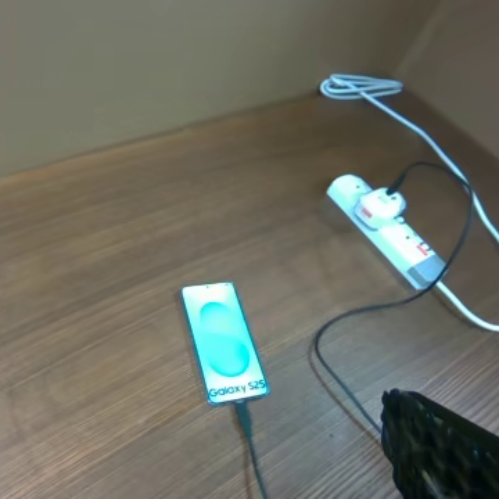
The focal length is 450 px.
[INFO] remaining stroke from fingertips to the phone: 32.8 cm
[INFO] fingertip-to-phone lateral offset: right by 4.9 cm
